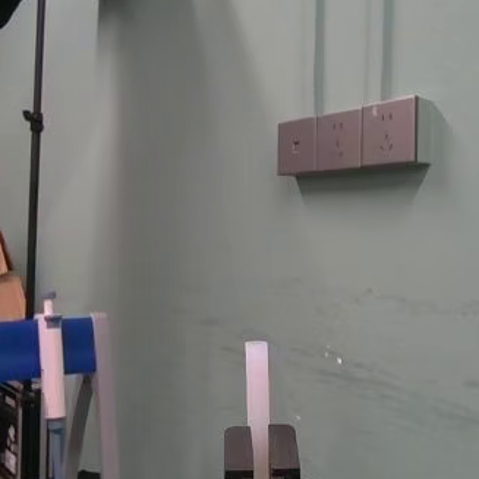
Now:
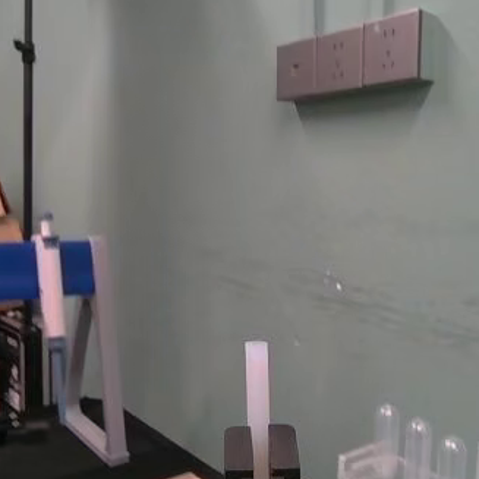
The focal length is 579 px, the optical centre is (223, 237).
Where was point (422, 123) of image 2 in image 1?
[420, 204]
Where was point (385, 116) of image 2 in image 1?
[384, 195]
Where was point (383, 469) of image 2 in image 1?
out of view
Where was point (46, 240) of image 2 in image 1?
[48, 320]
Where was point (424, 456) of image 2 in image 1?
out of view
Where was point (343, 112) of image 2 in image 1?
[343, 189]
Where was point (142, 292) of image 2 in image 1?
[143, 356]
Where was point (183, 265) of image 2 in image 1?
[184, 332]
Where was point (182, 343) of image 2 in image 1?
[181, 410]
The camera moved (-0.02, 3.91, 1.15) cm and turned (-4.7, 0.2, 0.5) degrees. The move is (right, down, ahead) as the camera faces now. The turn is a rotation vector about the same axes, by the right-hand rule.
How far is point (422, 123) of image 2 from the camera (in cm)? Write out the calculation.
In image 1: (420, 204)
Lens distortion: small
With the camera's turn undone = (420, 204) rotated by (4.7, -0.2, -0.5) degrees = (419, 154)
Shift in y = 154 - 123 = 31 px
Pixels from centre = 154 - 237 = -83 px
Depth = (focal length * move down - pixels from centre * move ahead) / shift = (579 * 3.91 - (-83) * 1.15) / 31 = (2263.89 - (-95.45)) / 31 = 2359.34 / 31 = 76.1 cm
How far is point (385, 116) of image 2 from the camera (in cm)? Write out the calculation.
In image 1: (384, 195)
Lens distortion: small
With the camera's turn undone = (384, 195) rotated by (4.7, -0.2, -0.5) degrees = (383, 146)
Shift in y = 146 - 116 = 30 px
Pixels from centre = 146 - 237 = -91 px
Depth = (focal length * move down - pixels from centre * move ahead) / shift = (579 * 3.91 - (-91) * 1.15) / 30 = (2263.89 - (-104.65)) / 30 = 2368.54 / 30 = 79.0 cm
